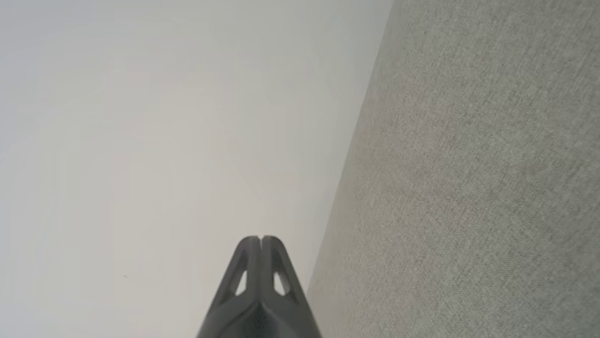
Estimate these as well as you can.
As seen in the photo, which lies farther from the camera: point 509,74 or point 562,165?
point 509,74
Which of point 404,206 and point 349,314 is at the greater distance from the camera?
point 349,314
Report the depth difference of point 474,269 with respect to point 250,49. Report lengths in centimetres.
-35.4
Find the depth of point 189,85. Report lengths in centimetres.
53.1
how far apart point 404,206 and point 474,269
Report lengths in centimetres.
7.9
